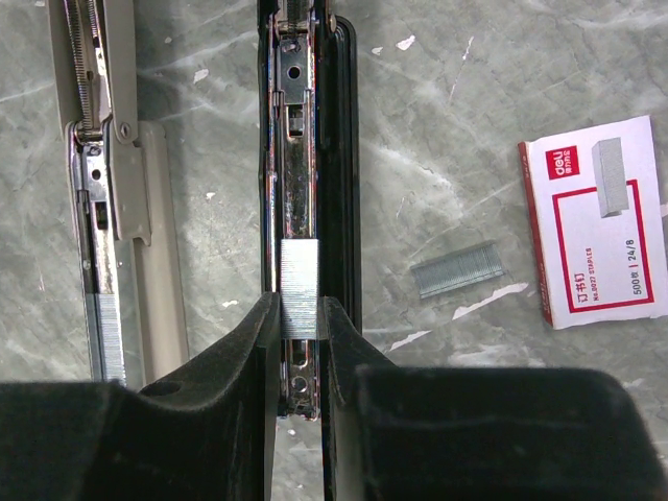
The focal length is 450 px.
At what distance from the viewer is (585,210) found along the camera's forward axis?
0.516ft

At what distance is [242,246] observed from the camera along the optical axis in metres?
0.191

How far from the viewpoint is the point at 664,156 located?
160 millimetres

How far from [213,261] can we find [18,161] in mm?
105

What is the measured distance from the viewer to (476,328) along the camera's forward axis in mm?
181

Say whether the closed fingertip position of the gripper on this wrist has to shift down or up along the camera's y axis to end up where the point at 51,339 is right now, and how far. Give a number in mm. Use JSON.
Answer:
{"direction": "down", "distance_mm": 25}

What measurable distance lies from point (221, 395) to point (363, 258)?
123 millimetres

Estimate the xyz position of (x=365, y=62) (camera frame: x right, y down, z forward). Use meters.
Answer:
(0.012, -0.071, 0.171)

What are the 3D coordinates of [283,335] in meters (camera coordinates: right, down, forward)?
(-0.017, 0.027, 0.146)

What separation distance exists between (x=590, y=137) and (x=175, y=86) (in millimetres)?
157

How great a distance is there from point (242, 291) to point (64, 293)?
0.090 meters

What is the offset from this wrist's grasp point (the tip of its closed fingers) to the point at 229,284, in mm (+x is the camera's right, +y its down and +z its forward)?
(-35, -3, 46)

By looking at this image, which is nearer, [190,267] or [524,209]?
[524,209]

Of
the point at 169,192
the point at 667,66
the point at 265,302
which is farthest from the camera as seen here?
the point at 169,192

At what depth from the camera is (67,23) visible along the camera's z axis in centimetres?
16.1

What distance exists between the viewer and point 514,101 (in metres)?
0.165

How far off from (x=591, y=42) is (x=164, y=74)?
16.2 cm

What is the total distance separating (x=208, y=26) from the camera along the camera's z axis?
0.587 ft

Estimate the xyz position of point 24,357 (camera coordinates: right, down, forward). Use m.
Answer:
(-0.154, 0.053, 0.219)

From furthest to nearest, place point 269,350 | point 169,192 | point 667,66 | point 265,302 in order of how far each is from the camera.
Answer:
point 169,192 > point 667,66 > point 265,302 > point 269,350

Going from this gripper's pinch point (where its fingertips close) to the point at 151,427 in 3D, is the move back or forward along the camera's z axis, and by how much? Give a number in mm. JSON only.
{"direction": "back", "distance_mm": 107}

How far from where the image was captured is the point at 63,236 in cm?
20.5

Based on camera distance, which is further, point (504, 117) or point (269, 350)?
point (504, 117)

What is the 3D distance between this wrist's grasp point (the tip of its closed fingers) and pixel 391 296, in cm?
4.9

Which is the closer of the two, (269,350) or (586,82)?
(269,350)

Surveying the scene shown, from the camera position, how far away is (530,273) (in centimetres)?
17.4
